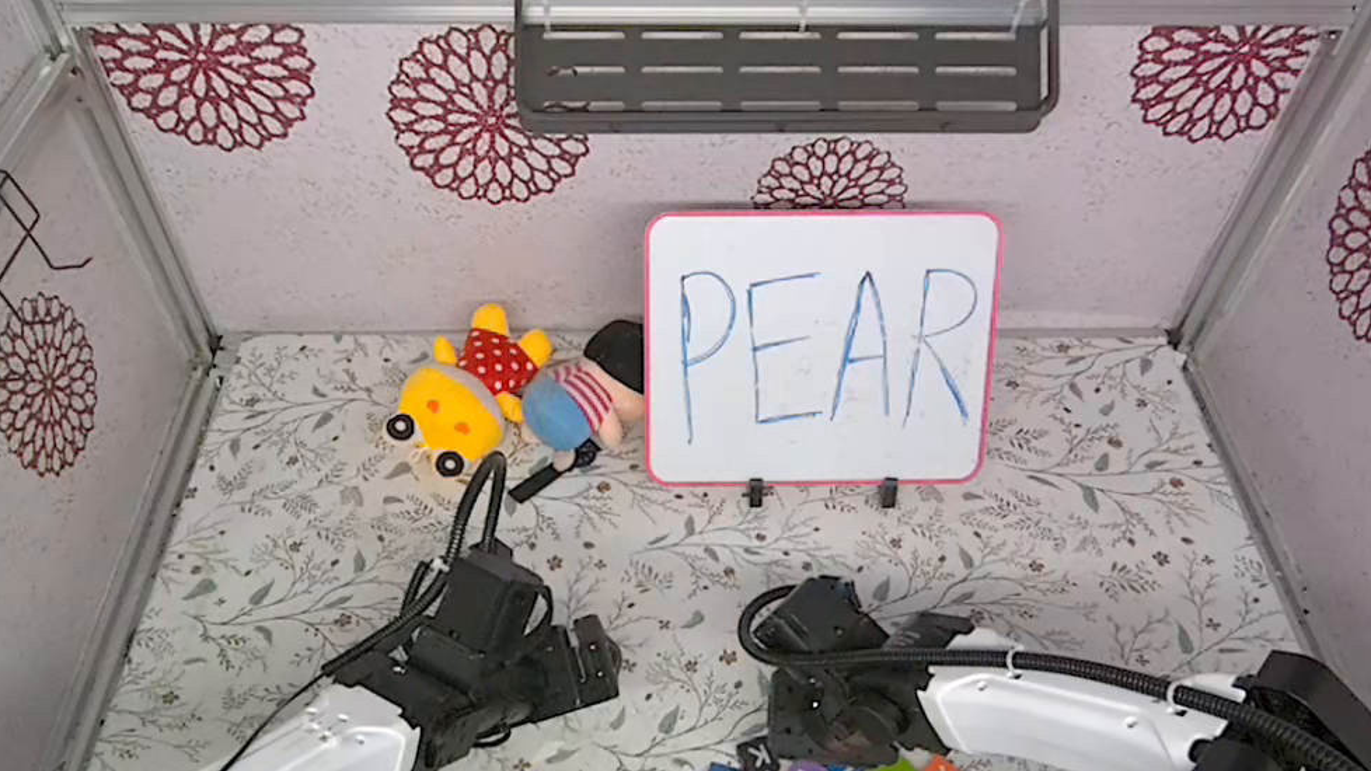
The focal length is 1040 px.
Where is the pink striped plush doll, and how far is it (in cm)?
(597, 396), 108.8 cm
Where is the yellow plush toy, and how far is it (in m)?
(454, 408), 1.076 m
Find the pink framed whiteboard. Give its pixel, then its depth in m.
(781, 346), 1.034 m
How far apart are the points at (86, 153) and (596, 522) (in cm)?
62.9
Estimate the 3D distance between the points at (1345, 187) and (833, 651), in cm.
74.6
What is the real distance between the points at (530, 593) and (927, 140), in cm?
67.4
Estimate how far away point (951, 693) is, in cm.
61.1
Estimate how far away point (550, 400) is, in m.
1.084
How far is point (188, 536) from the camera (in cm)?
106.7
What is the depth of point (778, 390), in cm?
104.7
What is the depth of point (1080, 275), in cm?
123.2
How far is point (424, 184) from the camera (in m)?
1.119
